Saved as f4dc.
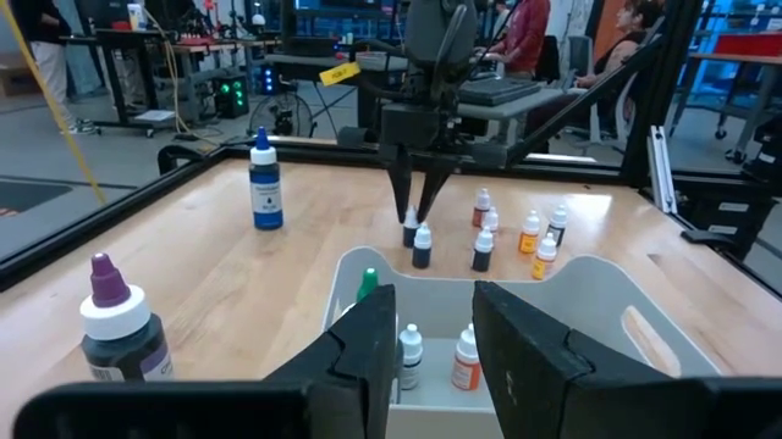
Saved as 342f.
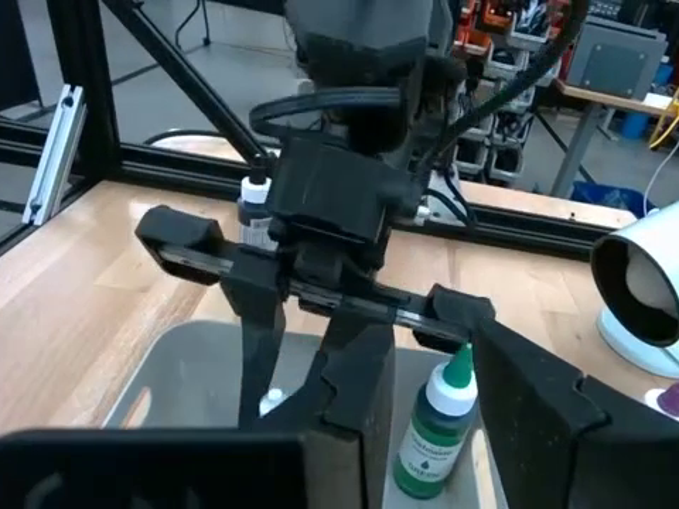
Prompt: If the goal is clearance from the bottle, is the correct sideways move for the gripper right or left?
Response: left

